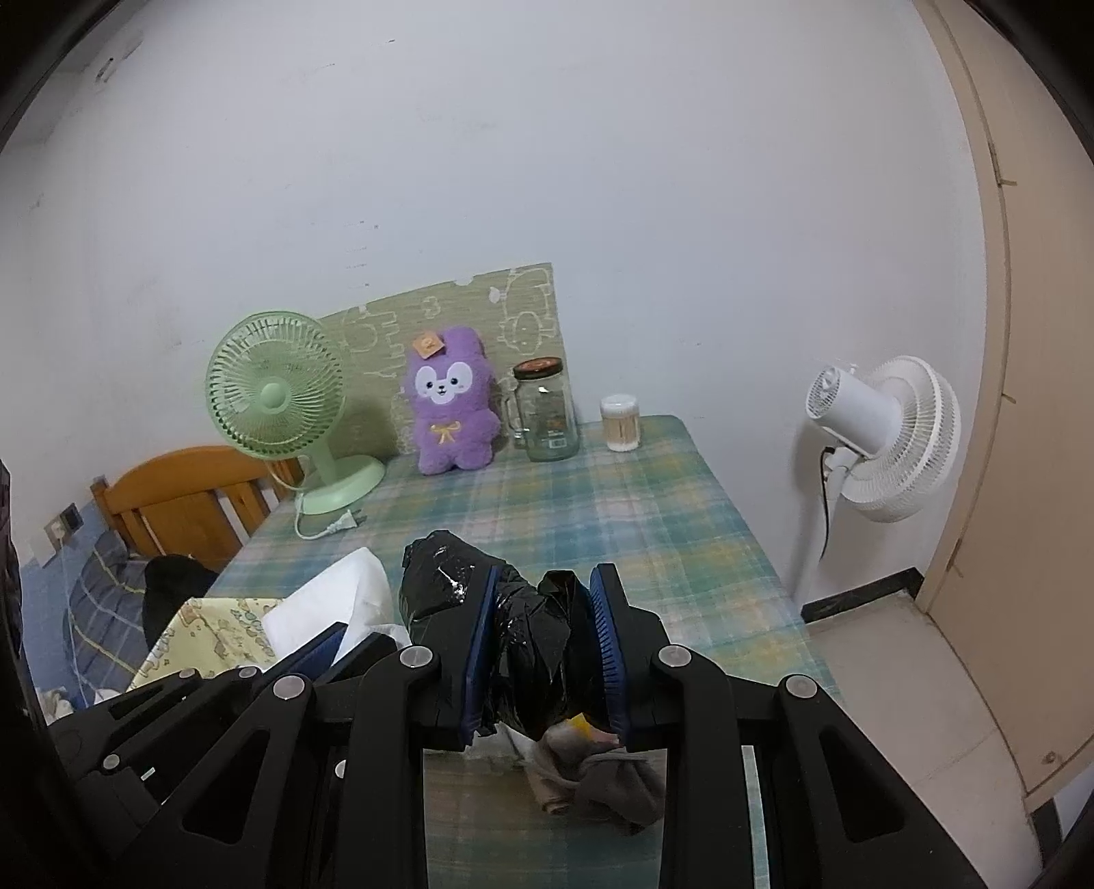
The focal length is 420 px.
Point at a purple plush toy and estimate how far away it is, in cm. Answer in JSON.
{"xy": [446, 387], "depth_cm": 60.1}
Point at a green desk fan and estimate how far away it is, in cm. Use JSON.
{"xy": [275, 383], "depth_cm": 46.4}
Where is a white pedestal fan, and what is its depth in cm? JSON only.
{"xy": [894, 418], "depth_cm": 48.3}
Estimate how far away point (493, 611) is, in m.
0.099
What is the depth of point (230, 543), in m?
0.831
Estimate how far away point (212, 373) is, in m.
0.430
